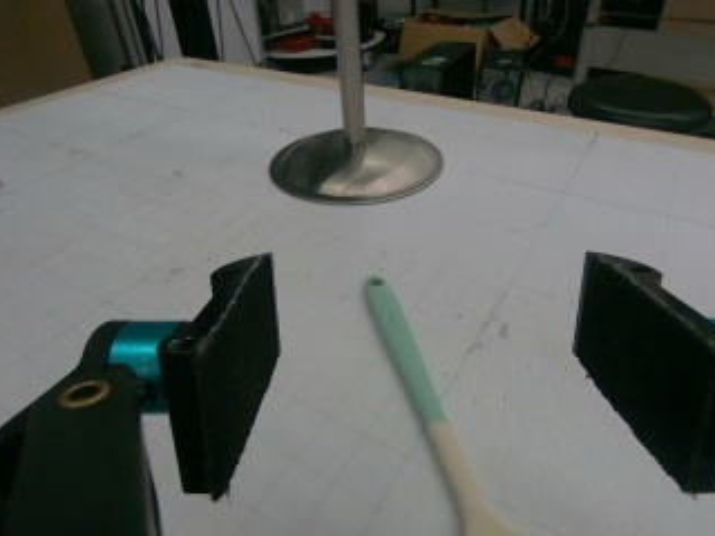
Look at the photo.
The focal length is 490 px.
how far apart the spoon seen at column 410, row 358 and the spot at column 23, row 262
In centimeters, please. 26.3 centimeters
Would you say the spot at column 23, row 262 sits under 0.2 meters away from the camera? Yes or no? no
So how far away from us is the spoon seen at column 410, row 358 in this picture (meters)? 0.233 meters
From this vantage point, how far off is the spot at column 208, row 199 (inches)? 14.9 inches
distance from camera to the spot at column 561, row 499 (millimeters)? 177 millimeters
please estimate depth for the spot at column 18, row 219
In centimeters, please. 37.0 centimeters
